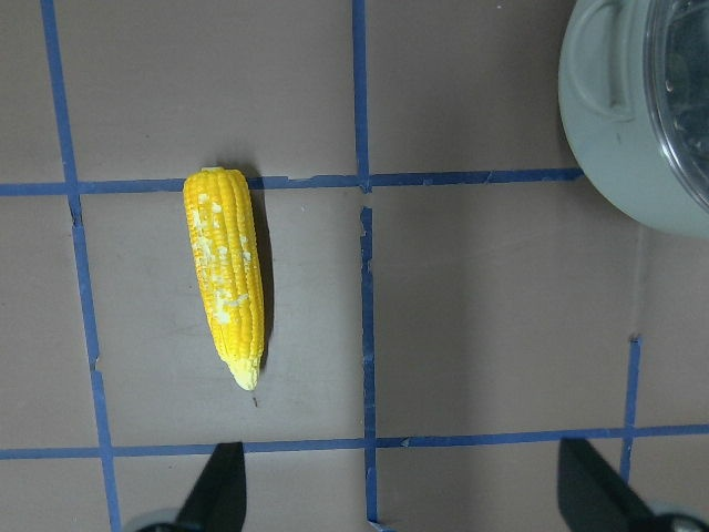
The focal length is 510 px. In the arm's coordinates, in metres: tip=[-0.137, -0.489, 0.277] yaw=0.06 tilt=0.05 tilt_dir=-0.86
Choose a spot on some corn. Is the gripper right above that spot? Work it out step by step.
Corn: pixel (217, 202)
Spot straight below the gripper: (363, 283)
Error right in the picture ≈ -0.107 m
Error up in the picture ≈ 0.074 m
Picture right, in the arm's axes = (cos(yaw), sin(yaw)) = (cos(0.06), sin(0.06)) = (0.998, 0.060)
Picture up, in the arm's axes = (-sin(yaw), cos(yaw)) = (-0.060, 0.998)
Move = error right × picture right + error up × picture up = -0.107 × (0.998, 0.060) + 0.074 × (-0.060, 0.998) = (-0.111, 0.067) m
Target = tip + move = (-0.137, -0.489) + (-0.111, 0.067) = (-0.248, -0.422) m
Length of the move = √((-0.111)² + 0.067²) = 0.130 m
Lined up (within 0.02 m)? 0.130 ≥ 0.02, so no
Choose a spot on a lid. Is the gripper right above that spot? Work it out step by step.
Lid: pixel (680, 144)
Spot straight below the gripper: (363, 283)
Error right in the picture ≈ 0.177 m
Error up in the picture ≈ 0.102 m
Picture right, in the arm's axes = (cos(yaw), sin(yaw)) = (cos(0.06), sin(0.06)) = (0.998, 0.060)
Picture up, in the arm's axes = (-sin(yaw), cos(yaw)) = (-0.060, 0.998)
Move = error right × picture right + error up × picture up = 0.177 × (0.998, 0.060) + 0.102 × (-0.060, 0.998) = (0.171, 0.112) m
Target = tip + move = (-0.137, -0.489) + (0.171, 0.112) = (0.034, -0.377) m
Length of the move = √(0.171² + 0.112²) = 0.204 m
Lined up (within 0.02 m)? 0.204 ≥ 0.02, so no
